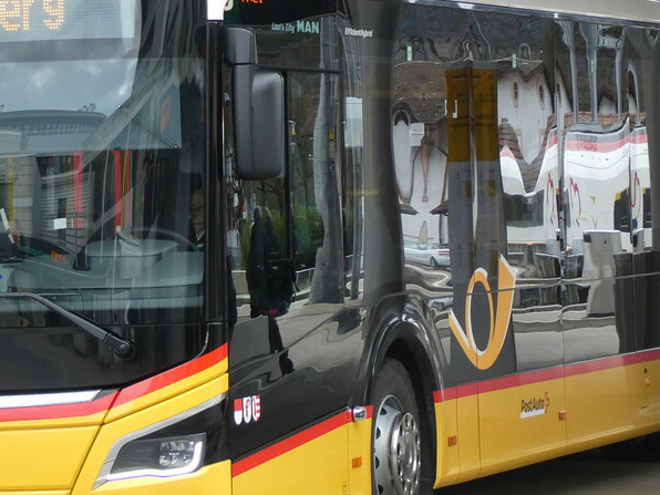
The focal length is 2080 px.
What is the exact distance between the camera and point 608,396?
13416mm

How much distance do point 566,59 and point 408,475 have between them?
337 cm

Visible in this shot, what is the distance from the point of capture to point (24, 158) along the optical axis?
902cm

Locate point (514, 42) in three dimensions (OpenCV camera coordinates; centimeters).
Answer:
(107, -119, 1218)

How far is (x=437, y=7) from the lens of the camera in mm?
11261

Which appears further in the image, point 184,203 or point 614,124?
point 614,124

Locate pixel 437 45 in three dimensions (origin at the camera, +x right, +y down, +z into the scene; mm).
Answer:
(579, -1081, 11191)

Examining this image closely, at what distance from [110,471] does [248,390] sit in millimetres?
720

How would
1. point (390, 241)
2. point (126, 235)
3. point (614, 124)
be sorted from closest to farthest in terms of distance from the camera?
point (126, 235) < point (390, 241) < point (614, 124)

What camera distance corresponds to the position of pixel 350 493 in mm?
10047

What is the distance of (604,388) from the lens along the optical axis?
13.3 metres

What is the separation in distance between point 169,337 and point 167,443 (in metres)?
0.45

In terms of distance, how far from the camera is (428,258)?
1097cm

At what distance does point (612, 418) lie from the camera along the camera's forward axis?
531 inches

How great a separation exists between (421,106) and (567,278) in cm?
224

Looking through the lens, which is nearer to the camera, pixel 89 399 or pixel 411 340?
pixel 89 399

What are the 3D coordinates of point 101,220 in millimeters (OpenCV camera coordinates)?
(-982, -113, 8924)

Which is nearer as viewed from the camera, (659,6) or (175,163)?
(175,163)

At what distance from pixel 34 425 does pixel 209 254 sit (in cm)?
106

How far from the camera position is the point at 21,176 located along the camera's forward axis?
9.01 meters

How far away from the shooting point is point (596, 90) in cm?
1337

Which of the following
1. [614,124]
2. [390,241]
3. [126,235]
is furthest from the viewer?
[614,124]

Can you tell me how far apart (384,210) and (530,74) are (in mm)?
2200
